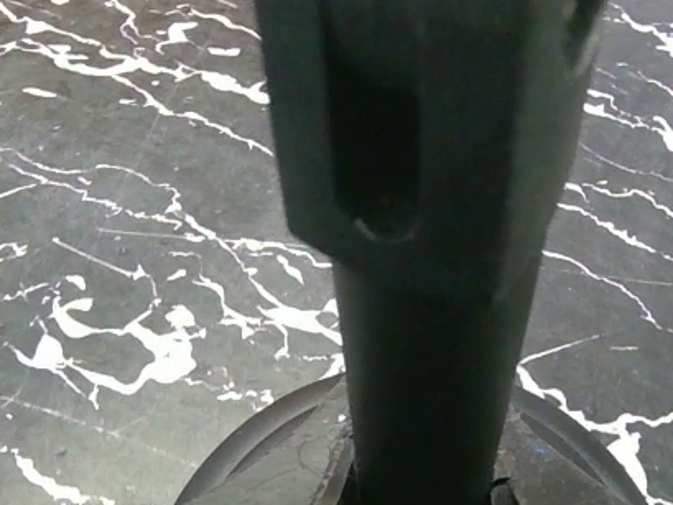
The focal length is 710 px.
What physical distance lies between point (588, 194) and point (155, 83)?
0.540 feet

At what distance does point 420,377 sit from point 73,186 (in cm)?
19.2

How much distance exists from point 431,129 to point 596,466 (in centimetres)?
16.8

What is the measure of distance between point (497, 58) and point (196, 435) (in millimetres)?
157

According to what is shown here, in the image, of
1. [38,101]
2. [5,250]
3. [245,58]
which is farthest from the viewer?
[245,58]

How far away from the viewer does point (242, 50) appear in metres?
0.29

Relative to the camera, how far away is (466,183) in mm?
47

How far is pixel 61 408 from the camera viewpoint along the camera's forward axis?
183 millimetres

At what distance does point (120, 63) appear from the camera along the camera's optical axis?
27.8 centimetres

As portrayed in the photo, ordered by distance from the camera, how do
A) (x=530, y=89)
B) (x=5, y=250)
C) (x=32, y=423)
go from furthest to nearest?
(x=5, y=250)
(x=32, y=423)
(x=530, y=89)

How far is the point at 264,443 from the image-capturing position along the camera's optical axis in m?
0.18

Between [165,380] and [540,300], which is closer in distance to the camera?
[165,380]

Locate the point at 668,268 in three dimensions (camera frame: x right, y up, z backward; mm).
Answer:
(119, -5, -241)

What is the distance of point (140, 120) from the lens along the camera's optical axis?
10.17 inches

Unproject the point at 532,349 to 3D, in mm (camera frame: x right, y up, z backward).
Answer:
(60, -29, -210)

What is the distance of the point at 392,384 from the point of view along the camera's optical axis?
0.07 metres

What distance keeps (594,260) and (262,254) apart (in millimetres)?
113

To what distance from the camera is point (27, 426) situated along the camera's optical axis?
0.587 ft

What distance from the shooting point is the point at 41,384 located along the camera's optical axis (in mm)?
187

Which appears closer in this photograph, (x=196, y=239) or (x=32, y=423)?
(x=32, y=423)

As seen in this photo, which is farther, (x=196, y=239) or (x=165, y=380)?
(x=196, y=239)

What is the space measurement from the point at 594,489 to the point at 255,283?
0.15 m

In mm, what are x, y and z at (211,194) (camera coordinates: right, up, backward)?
(-39, 18, -238)
